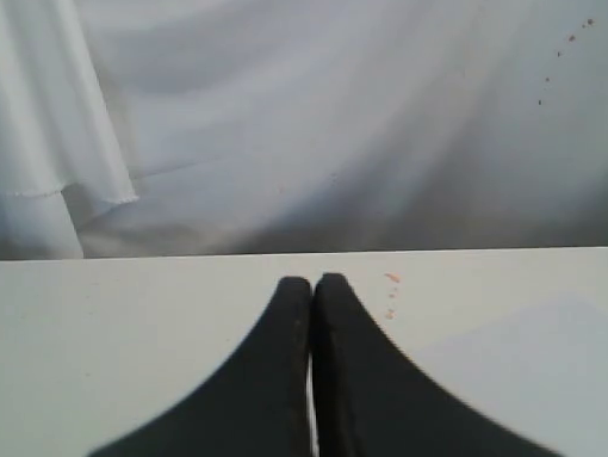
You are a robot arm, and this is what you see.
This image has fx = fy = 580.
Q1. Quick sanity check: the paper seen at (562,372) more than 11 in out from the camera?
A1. yes

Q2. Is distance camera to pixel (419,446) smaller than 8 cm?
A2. yes

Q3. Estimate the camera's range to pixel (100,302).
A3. 66.5 cm

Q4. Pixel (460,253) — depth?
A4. 70.8 cm

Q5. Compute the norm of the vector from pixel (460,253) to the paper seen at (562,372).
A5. 20.0 cm

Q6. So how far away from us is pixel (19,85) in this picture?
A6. 69.0 cm

